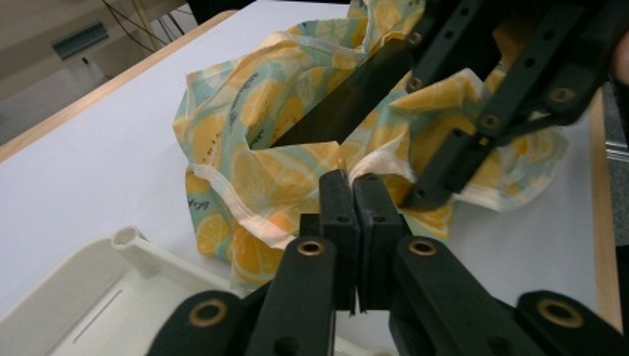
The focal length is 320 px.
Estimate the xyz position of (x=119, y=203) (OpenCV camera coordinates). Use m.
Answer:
(-0.160, 0.022, 0.264)

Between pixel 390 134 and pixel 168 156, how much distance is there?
0.24 m

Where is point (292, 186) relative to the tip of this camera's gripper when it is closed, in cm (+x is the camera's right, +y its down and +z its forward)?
(-1.9, -0.3, 2.5)

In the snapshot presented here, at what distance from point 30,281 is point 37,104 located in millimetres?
1928

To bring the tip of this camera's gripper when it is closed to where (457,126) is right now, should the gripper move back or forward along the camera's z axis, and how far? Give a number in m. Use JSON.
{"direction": "forward", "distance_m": 0.023}

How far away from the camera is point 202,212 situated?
0.677 feet

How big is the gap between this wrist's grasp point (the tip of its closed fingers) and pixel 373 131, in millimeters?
41

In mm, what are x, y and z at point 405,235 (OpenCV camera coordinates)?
(24, 15, 82)

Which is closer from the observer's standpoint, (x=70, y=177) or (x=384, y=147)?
(x=384, y=147)

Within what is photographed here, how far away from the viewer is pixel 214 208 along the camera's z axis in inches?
7.99

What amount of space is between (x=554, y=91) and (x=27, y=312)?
26.0 centimetres

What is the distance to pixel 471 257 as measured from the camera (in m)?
0.20

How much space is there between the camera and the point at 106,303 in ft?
0.66

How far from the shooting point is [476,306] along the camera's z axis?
0.05 metres

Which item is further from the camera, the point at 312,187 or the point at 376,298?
the point at 312,187

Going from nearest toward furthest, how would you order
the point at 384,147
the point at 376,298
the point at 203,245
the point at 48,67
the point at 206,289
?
the point at 376,298
the point at 384,147
the point at 206,289
the point at 203,245
the point at 48,67

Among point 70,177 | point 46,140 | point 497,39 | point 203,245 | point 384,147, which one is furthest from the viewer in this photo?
point 46,140

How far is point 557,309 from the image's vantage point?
0.06 meters

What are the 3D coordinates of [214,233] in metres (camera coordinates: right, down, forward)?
(-0.063, 0.036, 0.205)

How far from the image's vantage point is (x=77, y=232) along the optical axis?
24.9 cm

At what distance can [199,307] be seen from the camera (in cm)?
5.8

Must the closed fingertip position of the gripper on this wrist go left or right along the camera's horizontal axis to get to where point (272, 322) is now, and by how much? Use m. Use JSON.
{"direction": "left", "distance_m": 0.017}

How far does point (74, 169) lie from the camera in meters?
0.30

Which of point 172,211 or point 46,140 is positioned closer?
point 172,211

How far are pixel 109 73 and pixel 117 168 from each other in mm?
1803

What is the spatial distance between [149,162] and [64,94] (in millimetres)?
1871

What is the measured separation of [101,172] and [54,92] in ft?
6.29
